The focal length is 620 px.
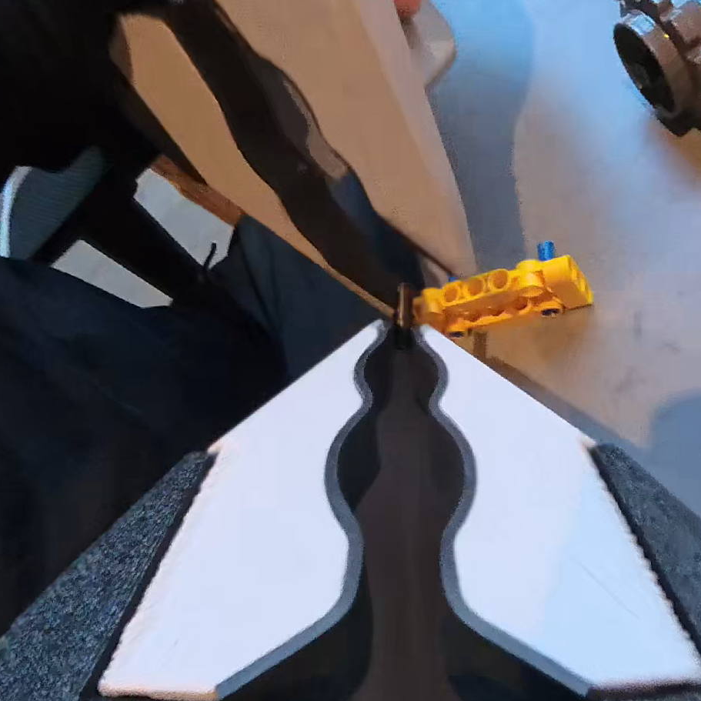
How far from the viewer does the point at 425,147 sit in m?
0.14

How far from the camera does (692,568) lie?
0.233 ft

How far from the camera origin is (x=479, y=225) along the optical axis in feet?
0.71

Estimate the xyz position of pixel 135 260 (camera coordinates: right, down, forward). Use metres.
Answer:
(-0.176, -0.072, 0.549)

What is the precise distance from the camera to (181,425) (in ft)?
0.96

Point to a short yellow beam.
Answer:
(502,295)

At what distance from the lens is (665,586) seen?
0.07m

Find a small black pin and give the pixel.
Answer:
(402,315)

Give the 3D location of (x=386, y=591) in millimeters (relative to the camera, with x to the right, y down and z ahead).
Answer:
(15, 96, 236)

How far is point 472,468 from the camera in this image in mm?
90

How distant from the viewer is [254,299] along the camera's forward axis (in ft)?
1.37

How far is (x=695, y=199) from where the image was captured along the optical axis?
0.17 m
